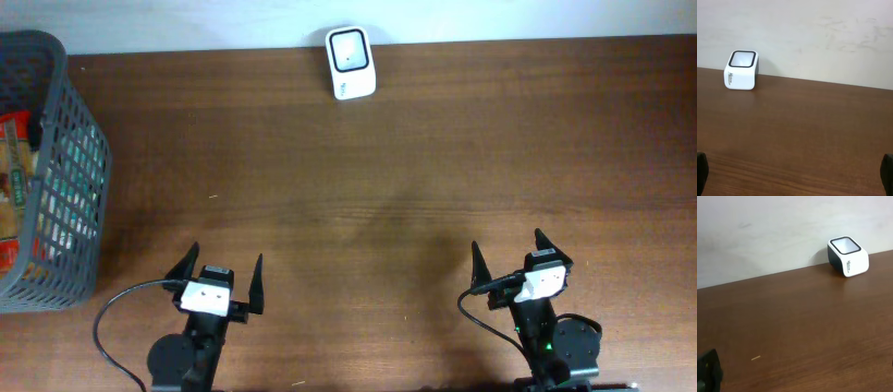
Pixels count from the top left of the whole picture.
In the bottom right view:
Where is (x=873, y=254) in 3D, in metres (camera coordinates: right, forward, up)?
(0.298, 0.648, 0.150)

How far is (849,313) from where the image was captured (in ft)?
1.26

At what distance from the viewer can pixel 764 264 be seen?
0.62 metres

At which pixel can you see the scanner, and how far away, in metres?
(848, 256), 0.502 metres

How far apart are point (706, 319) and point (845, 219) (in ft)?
1.70

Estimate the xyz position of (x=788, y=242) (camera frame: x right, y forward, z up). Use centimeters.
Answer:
(-2.2, 59.7, 17.4)

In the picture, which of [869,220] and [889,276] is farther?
[869,220]

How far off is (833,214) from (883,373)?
0.49m

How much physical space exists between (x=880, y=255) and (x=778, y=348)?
1.703ft

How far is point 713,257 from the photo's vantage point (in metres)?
0.59

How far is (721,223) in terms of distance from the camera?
54.6cm

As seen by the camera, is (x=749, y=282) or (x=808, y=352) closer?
(x=808, y=352)

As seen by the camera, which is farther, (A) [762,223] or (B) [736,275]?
(B) [736,275]

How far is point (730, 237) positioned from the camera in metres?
0.57

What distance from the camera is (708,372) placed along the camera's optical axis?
0.09 metres

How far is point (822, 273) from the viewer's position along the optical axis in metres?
0.58

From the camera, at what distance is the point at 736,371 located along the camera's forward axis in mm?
306

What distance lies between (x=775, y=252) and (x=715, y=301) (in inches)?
9.65
